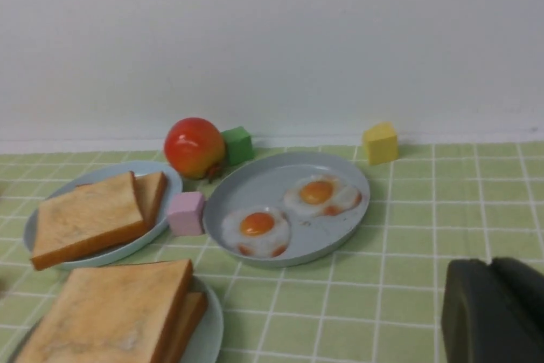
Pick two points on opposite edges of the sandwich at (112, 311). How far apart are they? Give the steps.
Real size ≈ 13.3 cm
Edge pixels: (49, 311), (205, 311)
Apparent size = 205 - 49 = 156 px
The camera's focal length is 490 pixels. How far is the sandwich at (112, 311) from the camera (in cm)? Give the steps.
Depth = focal length * real size / apparent size = 490 * 13.3 / 156 = 41.8 cm
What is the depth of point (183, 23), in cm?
61.3
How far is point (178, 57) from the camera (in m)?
0.645
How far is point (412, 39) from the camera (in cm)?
56.3
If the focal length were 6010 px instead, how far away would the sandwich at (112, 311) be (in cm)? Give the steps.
Depth = focal length * real size / apparent size = 6010 * 13.3 / 156 = 512.4 cm
